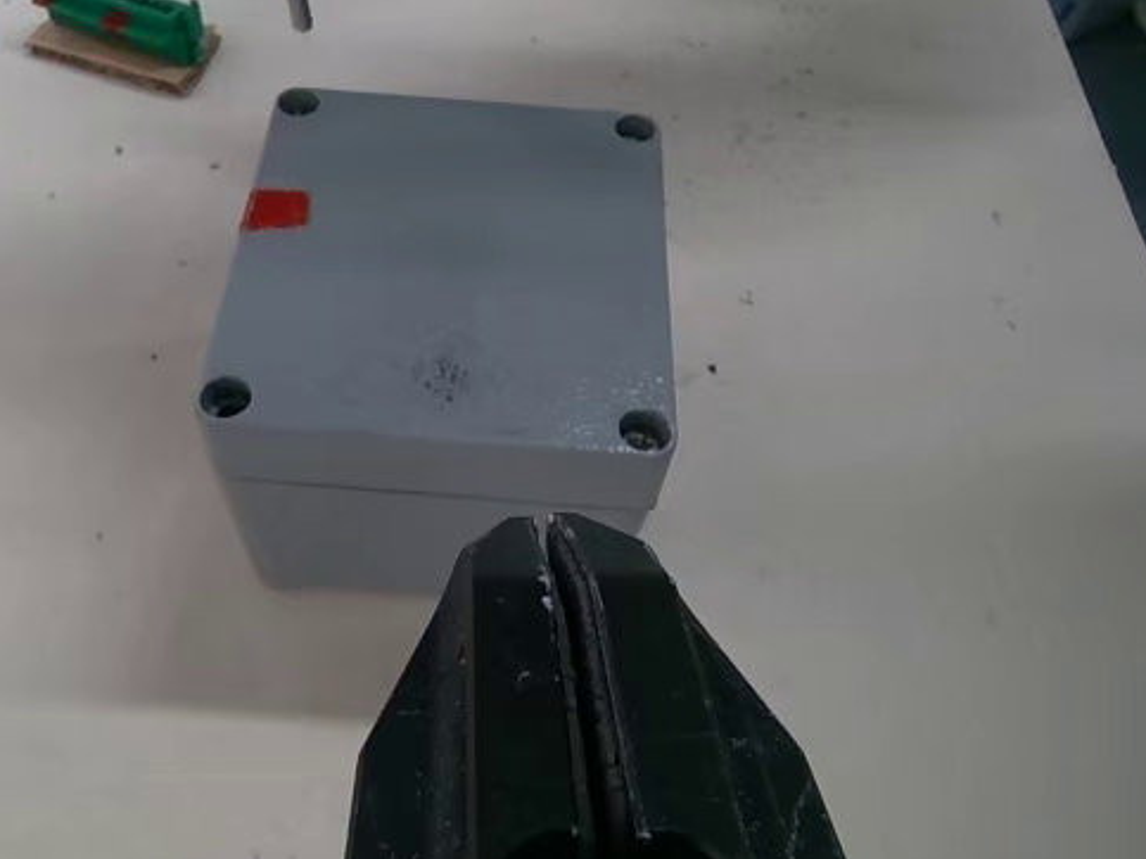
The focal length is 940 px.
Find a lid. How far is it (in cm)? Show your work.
Location: (454, 307)
Edge pixels: (228, 281), (668, 315)
Size in the image = √((668 - 228)² + (315 - 281)²) = 441 px
Physical size ≈ 7.0 cm
Distance from the camera = focal length · physical size / size in the image = 940 · 7.0 / 441 = 14.9 cm
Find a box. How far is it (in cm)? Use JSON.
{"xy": [404, 530], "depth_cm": 15.6}
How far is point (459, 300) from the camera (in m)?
0.148
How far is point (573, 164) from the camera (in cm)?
16.6
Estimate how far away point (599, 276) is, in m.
0.151
